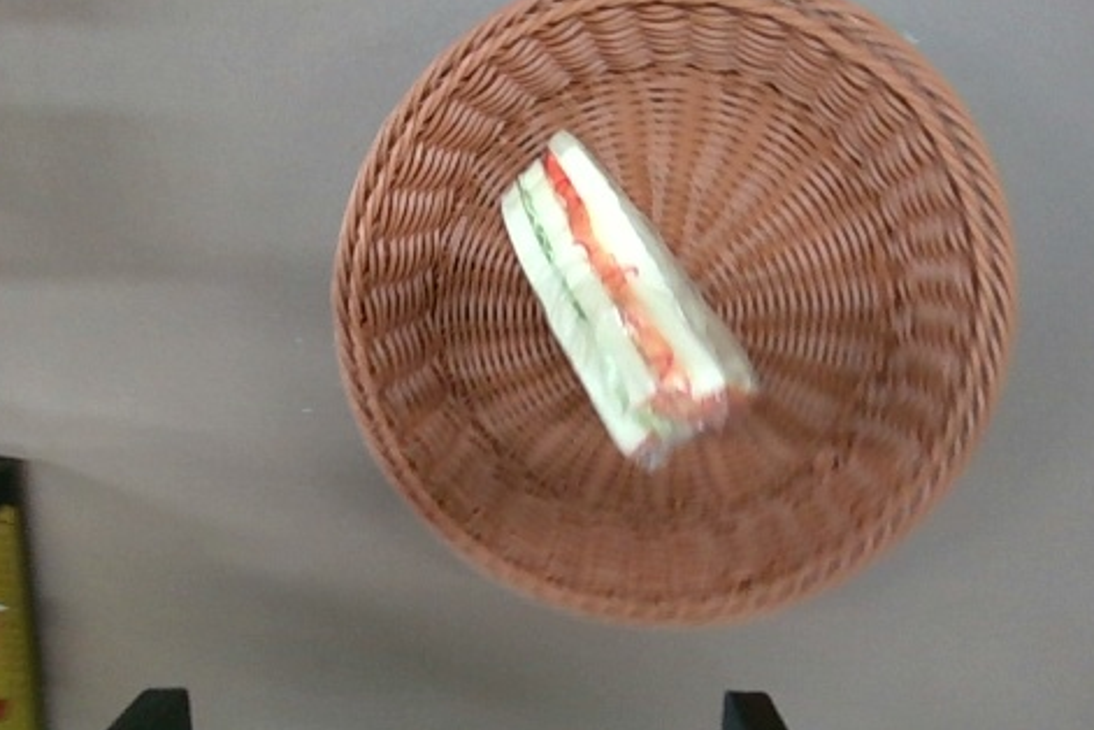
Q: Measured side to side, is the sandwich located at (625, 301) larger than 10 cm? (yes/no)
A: No.
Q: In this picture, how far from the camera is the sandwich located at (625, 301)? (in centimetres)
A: About 35.2 cm from the camera.
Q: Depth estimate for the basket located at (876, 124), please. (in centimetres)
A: The basket located at (876, 124) sits about 37.4 cm away.
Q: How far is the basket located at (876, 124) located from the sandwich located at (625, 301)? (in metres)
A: About 0.133 m apart.
